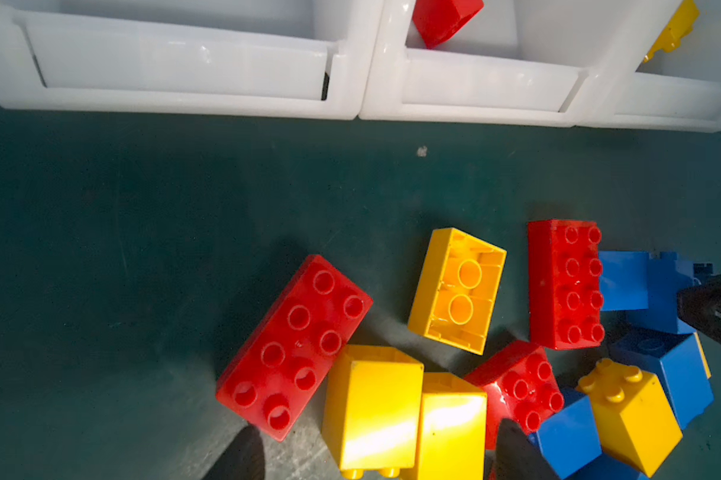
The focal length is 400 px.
Operator: Were the photo printed and hung upside down on a wall, which of the yellow brick at <461, 277> or the red lego at <271, 378> would be seen nearer the floor?
Robot: the yellow brick
Operator: If we keep only the pixel columns to the right of the red lego at <271, 378>'s center, is the yellow brick at <461, 277>'s center kept?
Robot: yes
